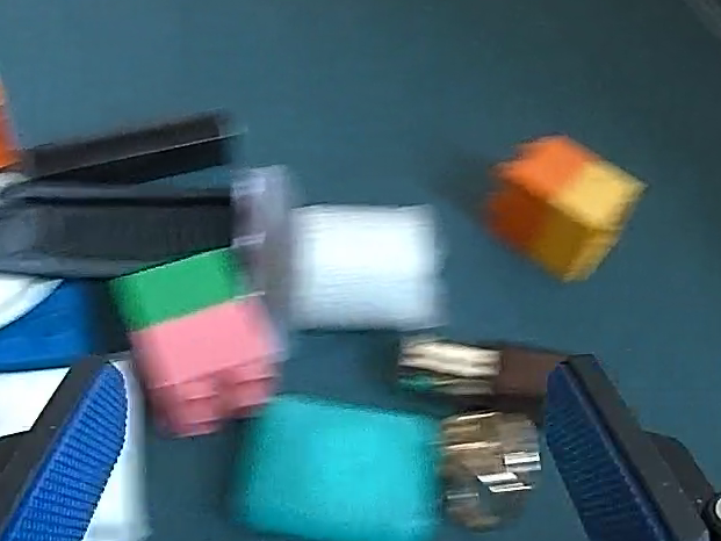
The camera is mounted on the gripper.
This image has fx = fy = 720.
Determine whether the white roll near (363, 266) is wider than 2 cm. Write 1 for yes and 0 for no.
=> 1
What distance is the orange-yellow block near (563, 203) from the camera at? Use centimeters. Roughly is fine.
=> 24 cm
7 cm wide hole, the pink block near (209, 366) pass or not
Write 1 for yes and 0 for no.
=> 1
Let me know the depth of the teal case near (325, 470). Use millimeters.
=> 178 mm
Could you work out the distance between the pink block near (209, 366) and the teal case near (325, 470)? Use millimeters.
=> 42 mm
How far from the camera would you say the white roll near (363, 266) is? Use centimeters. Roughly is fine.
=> 21 cm
